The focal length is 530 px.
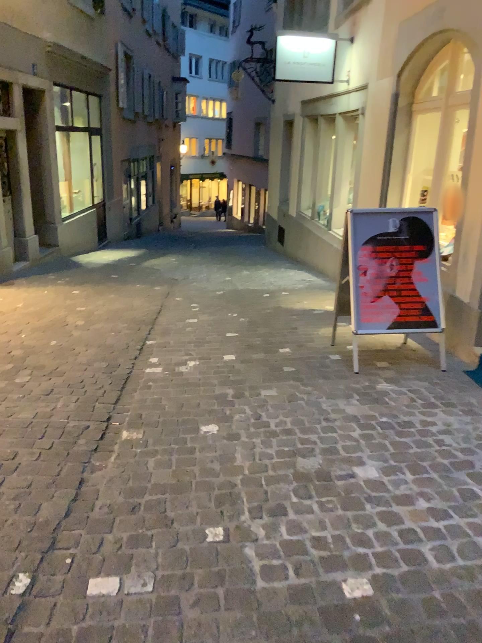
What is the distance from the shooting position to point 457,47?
416 cm

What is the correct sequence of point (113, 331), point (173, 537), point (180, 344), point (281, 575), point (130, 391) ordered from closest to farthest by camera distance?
point (281, 575) < point (173, 537) < point (130, 391) < point (180, 344) < point (113, 331)

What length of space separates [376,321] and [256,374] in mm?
905

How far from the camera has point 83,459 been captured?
2543 mm

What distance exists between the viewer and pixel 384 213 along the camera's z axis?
149 inches

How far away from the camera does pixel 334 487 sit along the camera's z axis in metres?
2.29

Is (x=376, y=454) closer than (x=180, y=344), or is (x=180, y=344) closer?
(x=376, y=454)

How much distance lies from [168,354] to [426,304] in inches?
79.0

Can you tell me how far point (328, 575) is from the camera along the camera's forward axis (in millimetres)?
1802

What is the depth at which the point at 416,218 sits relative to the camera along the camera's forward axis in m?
3.79

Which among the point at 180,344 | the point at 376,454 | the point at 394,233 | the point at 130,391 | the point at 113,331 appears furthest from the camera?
the point at 113,331

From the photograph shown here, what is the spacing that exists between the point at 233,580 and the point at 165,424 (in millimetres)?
1233

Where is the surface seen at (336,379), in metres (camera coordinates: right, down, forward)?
(0.64, 0.43, 3.55)

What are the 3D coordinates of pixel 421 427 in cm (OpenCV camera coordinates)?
(96, 60, 282)

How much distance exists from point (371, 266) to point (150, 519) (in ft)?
7.70

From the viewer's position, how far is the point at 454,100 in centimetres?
429

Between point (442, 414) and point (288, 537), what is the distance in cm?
139

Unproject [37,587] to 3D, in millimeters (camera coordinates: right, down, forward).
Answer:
(-664, 896, 1749)

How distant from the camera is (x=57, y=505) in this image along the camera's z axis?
86.3 inches

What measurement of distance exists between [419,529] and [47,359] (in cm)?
283

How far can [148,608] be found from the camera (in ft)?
5.51

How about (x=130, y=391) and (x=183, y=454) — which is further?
(x=130, y=391)
